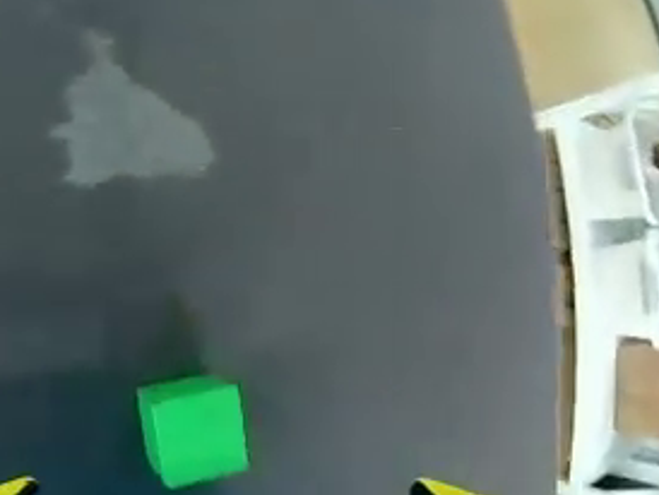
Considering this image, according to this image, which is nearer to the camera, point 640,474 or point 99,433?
point 99,433

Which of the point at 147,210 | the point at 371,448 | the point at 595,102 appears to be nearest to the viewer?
the point at 147,210

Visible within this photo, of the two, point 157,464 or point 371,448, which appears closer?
point 157,464

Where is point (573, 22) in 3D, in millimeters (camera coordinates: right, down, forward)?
(930, -850, 1610)

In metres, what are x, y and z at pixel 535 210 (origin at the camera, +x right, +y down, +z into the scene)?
(0.115, -0.023, 0.268)

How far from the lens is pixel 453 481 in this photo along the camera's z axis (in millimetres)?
225

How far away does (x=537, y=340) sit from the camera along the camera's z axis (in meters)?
0.260

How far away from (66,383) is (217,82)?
12.7cm

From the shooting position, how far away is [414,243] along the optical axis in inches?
8.85

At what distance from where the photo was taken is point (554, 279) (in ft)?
0.890

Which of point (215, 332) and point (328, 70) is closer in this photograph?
point (215, 332)

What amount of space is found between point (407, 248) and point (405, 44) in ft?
0.338

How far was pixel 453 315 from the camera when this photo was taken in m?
0.231

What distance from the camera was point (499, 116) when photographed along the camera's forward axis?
263 millimetres

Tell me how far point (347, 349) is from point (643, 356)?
1421mm

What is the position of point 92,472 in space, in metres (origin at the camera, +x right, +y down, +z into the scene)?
(-0.082, 0.078, 0.151)

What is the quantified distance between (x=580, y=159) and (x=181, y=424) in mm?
1457

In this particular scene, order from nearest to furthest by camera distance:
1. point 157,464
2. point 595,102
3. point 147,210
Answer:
point 157,464 → point 147,210 → point 595,102

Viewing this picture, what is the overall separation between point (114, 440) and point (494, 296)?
0.610 feet

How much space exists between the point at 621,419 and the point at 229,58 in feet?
5.022

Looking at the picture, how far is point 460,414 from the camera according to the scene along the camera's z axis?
0.752 feet

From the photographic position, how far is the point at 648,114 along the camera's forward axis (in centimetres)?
112.3

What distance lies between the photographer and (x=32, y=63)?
15.8cm
